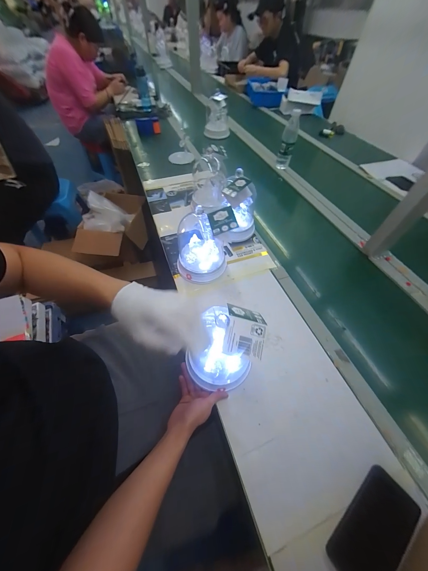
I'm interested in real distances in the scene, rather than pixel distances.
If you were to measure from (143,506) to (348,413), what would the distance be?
413 millimetres

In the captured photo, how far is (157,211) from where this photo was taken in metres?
0.810

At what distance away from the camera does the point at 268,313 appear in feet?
1.876

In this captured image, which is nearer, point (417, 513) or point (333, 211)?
point (417, 513)

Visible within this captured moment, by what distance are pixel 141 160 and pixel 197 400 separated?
115.7 cm

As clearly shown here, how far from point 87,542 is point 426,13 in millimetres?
2243

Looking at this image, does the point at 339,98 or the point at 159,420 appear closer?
the point at 159,420

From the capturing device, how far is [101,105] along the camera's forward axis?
169.6cm

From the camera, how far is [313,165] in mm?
1276

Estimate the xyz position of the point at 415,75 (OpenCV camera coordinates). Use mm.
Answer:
(1253, -1303, 1259)

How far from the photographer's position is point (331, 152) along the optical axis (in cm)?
119.8

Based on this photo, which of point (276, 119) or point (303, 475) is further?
point (276, 119)

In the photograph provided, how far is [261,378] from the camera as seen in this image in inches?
18.70

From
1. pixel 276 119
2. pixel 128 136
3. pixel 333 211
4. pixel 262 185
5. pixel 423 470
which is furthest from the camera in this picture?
pixel 276 119

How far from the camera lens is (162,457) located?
343 mm

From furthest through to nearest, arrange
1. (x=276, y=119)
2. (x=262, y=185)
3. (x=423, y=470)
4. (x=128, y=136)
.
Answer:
(x=276, y=119) > (x=128, y=136) > (x=262, y=185) > (x=423, y=470)

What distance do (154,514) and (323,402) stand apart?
0.367 m

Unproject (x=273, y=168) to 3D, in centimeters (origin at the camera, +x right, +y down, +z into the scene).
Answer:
(30.8, -61.3, 105.9)

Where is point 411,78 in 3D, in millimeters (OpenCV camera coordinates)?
(1243, -1301, 1277)

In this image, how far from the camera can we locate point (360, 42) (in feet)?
3.692

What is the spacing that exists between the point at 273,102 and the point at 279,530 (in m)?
2.224

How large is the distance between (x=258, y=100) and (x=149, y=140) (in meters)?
1.065

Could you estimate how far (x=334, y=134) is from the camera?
4.238 feet
